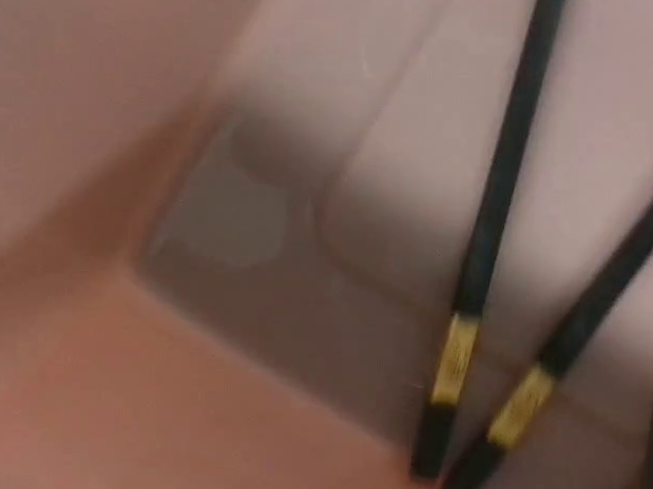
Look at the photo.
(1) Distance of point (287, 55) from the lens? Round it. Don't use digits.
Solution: twenty-two centimetres
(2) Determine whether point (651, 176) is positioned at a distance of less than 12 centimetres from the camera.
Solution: nope
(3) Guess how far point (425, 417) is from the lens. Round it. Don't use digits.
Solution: twenty-two centimetres
